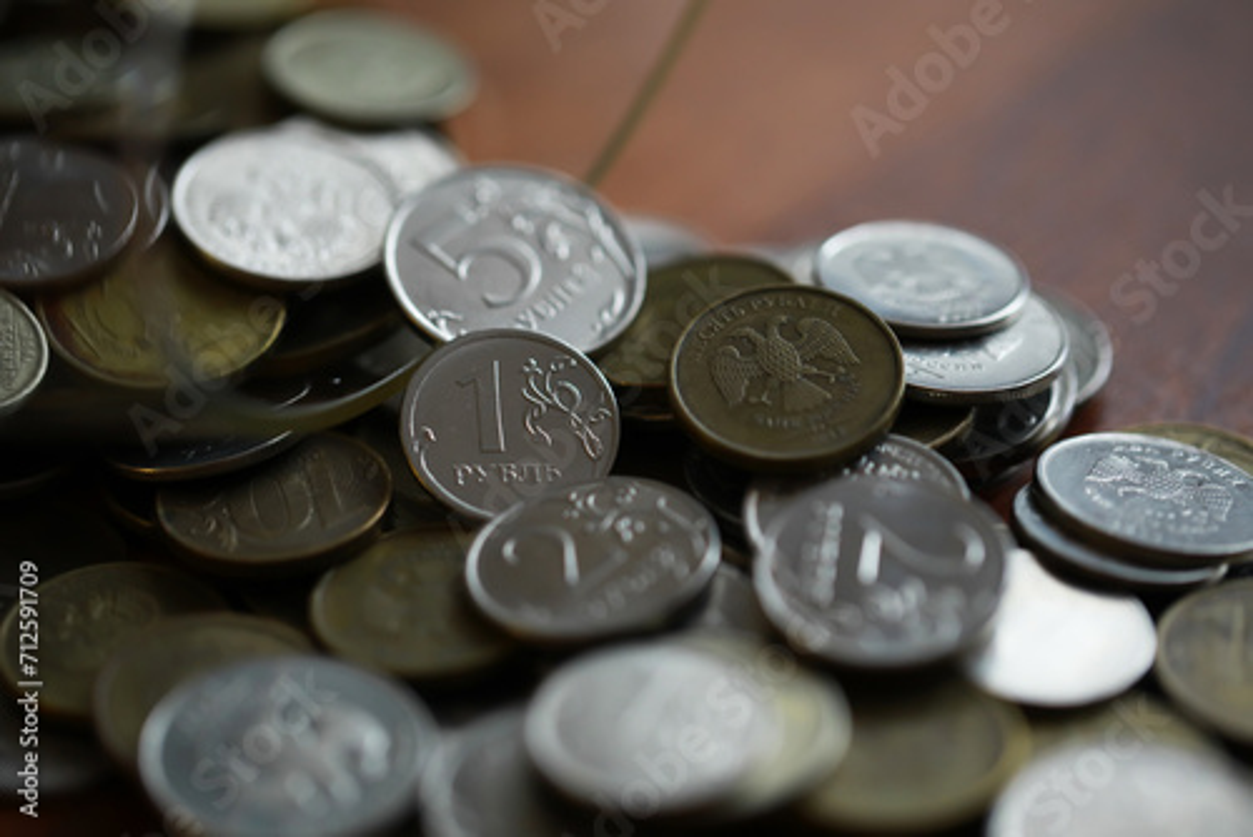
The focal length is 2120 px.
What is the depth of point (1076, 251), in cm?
23.6
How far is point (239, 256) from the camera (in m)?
0.208
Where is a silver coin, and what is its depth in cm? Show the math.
Pixel: (514, 259)
Opposite edges: (387, 239), (642, 279)
Span in pixels = sqrt((642 - 387)**2 + (279 - 239)**2) = 258 px
Actual span ~ 2.6 cm
Depth = focal length * actual span / span in pixels = 2120 * 2.6 / 258 = 21.4 cm
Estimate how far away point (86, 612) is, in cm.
18.8
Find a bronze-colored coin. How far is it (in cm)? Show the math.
Pixel: (788, 379)
Opposite edges: (670, 382), (903, 377)
Span in pixels = sqrt((903 - 670)**2 + (382 - 377)**2) = 233 px
Actual span ~ 2.1 cm
Depth = focal length * actual span / span in pixels = 2120 * 2.1 / 233 = 19.1 cm
